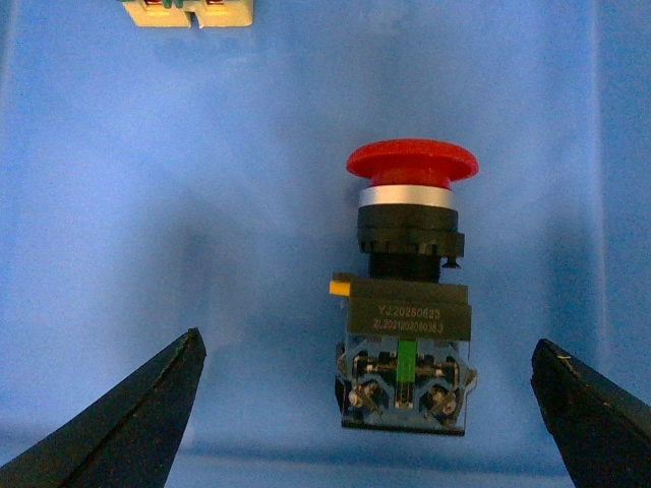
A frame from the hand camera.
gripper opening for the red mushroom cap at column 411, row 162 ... 1.2 centimeters
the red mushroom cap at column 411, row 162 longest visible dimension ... 3.4 centimeters
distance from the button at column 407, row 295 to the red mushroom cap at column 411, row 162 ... 3.4 centimeters
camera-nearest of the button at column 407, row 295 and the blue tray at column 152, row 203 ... The button
